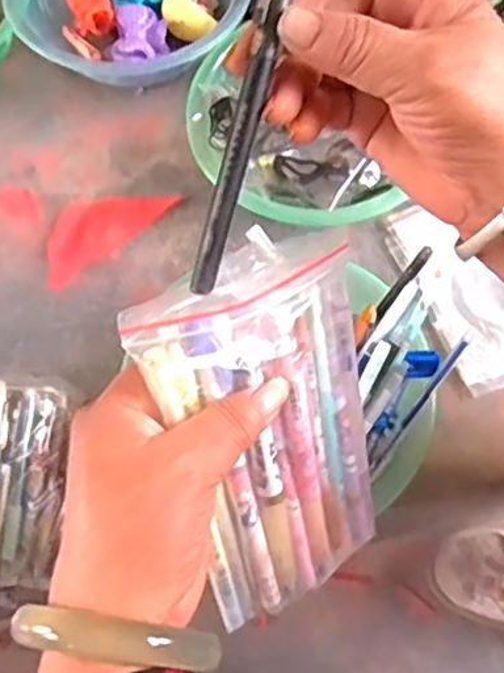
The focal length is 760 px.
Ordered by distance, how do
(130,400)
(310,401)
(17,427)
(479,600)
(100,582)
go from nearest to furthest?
1. (100,582)
2. (130,400)
3. (310,401)
4. (17,427)
5. (479,600)

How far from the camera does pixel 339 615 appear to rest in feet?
2.481

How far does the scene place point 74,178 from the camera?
758 mm

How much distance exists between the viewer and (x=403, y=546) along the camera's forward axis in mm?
780

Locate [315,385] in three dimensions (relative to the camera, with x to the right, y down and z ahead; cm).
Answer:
(2.8, 2.1, 32.8)

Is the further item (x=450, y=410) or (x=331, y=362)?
(x=450, y=410)

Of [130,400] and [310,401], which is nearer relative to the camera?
[130,400]

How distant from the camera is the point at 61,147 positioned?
77.3 centimetres

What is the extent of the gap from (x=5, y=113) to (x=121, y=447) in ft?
2.003

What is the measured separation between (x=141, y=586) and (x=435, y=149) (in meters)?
0.186

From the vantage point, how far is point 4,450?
59.0 centimetres

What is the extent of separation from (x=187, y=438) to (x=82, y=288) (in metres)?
0.455

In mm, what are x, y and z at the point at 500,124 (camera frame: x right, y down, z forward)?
(87, -74, 261)

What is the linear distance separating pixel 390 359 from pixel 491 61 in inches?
11.80

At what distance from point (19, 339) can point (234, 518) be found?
424 millimetres

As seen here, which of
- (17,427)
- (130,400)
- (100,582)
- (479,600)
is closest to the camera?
(100,582)

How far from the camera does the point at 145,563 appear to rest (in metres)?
0.267

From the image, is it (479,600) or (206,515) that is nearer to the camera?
(206,515)

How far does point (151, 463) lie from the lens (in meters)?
0.279

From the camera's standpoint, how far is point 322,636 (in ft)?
2.451

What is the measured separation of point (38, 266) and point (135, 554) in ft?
1.656

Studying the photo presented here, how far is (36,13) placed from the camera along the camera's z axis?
781 millimetres

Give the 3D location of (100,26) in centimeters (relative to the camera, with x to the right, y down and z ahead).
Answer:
(-15.4, -31.4, 77.7)
